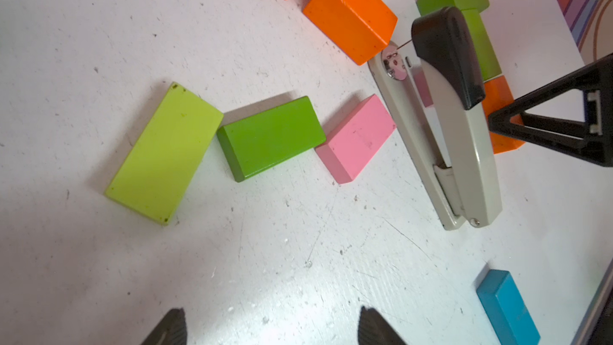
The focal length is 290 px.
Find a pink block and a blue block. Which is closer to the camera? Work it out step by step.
Pink block: pixel (355, 141), depth ~ 18.5 cm
Blue block: pixel (497, 290), depth ~ 22.0 cm
Compare the depths: 18.5 < 22.0
Answer: pink block
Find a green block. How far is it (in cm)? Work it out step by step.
Location: (150, 182)
Edges: (134, 210), (202, 100)
Apparent span = sqrt((202 - 134)**2 + (210 - 100)**2) = 129 px
Real span ~ 5.8 cm
Depth = focal length * real span / apparent span = 290 * 5.8 / 129 = 13.0 cm
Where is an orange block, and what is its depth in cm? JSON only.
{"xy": [347, 10], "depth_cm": 19.1}
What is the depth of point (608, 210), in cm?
36.9
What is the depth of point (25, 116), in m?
0.125
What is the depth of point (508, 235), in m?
0.264
